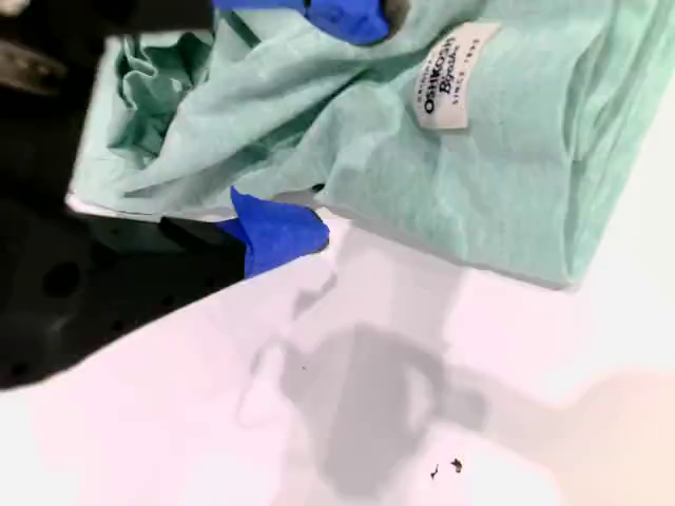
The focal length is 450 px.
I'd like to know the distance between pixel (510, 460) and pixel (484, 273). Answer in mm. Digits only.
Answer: 51
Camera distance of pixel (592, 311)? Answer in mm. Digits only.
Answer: 110
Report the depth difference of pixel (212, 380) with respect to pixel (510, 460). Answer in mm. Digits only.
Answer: 60
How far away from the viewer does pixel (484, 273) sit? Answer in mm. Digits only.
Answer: 124
